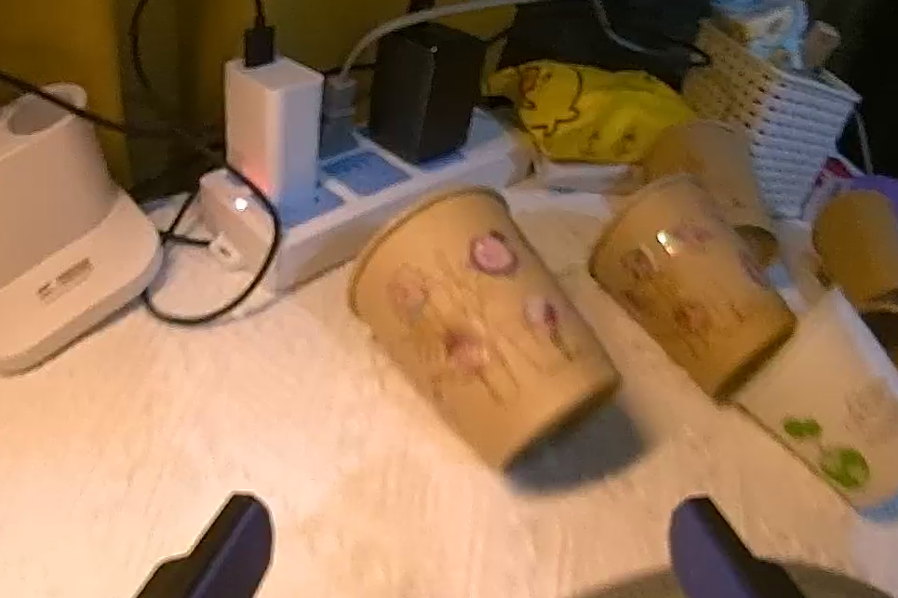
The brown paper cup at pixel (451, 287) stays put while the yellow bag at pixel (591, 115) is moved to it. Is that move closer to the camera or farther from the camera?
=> Closer
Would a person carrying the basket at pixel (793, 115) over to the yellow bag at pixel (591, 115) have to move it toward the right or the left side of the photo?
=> Left
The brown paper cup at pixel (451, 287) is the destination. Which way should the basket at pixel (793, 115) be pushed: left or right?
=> Left
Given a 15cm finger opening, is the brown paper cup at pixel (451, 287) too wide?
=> No
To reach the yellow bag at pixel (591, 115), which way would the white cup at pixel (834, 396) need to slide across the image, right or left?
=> Left
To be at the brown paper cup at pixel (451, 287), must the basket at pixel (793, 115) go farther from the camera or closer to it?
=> Closer
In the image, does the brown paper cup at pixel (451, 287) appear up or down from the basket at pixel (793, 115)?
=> Down
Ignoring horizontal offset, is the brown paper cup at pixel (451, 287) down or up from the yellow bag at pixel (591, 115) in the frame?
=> Down
